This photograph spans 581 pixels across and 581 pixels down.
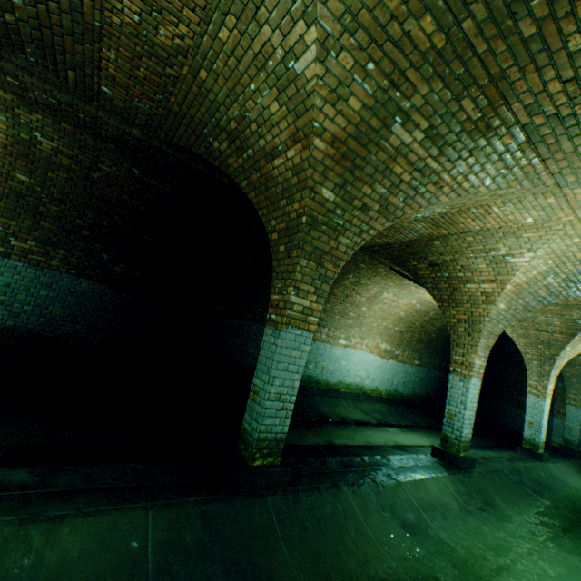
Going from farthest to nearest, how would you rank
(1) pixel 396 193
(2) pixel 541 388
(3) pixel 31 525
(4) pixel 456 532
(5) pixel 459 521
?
(2) pixel 541 388, (5) pixel 459 521, (4) pixel 456 532, (1) pixel 396 193, (3) pixel 31 525

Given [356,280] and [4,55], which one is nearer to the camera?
[4,55]

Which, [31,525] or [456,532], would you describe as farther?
[456,532]

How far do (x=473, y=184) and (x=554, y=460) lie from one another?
10688 mm

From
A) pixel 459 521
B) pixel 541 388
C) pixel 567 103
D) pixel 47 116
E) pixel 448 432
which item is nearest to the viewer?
pixel 567 103

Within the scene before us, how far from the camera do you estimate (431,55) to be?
2439mm

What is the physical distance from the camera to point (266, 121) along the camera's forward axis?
3244 mm

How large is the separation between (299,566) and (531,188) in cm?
502

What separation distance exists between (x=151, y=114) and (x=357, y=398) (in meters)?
10.9

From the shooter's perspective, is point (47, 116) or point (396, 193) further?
point (47, 116)

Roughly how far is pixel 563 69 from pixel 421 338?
1252 centimetres

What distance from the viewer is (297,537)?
118 inches

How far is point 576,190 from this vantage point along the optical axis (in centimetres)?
346

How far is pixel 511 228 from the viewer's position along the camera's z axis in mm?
4793

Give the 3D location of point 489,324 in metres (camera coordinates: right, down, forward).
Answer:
(4.27, 0.73, 6.23)

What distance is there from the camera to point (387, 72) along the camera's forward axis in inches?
101

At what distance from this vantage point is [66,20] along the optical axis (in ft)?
9.75

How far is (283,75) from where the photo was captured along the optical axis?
2.73 meters

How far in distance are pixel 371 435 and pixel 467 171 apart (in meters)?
7.75

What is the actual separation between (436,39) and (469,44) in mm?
277

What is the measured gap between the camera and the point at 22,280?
19.4ft

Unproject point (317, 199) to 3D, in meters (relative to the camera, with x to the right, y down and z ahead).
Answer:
(0.31, -1.05, 3.34)

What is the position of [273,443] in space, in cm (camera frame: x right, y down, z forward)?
(-20, 184, 350)
